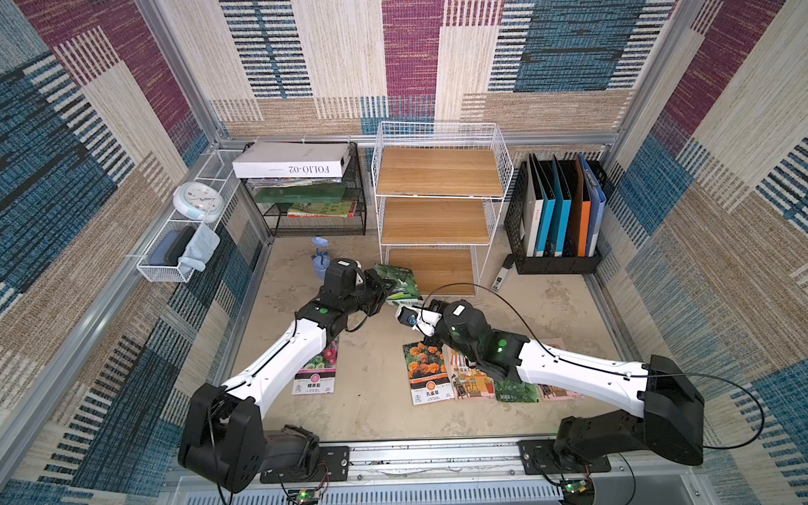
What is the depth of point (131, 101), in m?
0.666
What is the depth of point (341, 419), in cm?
81.8
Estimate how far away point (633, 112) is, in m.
0.892
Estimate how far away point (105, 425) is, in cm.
59.8
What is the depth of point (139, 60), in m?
0.687
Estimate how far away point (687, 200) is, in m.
0.753
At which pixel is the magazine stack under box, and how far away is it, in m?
(253, 184), 0.797 m
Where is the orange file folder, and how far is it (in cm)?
(583, 233), 97.5 cm
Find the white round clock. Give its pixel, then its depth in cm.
(200, 202), 76.3 cm
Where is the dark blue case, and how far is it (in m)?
(167, 252), 0.652 m
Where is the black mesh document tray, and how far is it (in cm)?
(282, 225), 122.2 cm
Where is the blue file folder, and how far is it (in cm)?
(596, 199), 88.6 cm
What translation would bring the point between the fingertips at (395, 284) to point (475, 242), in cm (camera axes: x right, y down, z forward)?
21.2, -11.2, 2.9
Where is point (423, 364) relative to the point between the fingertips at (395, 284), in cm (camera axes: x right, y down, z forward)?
7.5, 23.0, 7.4
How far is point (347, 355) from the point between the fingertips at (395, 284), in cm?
27.7
